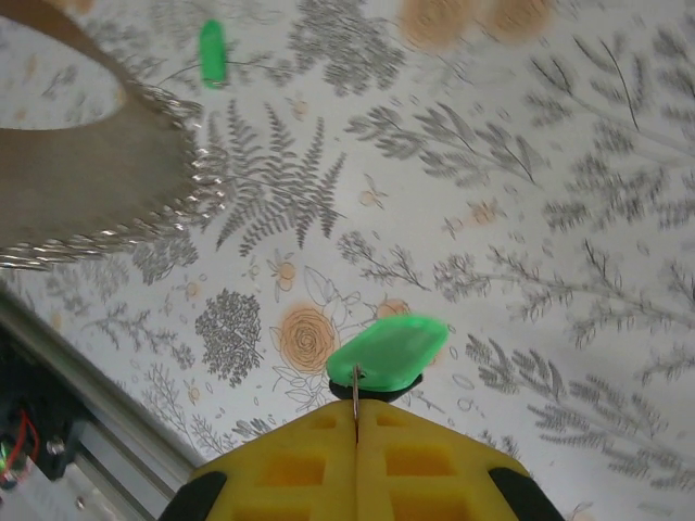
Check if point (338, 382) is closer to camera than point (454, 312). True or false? True
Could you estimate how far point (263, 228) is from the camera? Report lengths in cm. 26.9cm
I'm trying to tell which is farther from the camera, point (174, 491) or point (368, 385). Point (174, 491)
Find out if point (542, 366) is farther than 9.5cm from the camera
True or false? True
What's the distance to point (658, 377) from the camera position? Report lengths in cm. 17.6cm
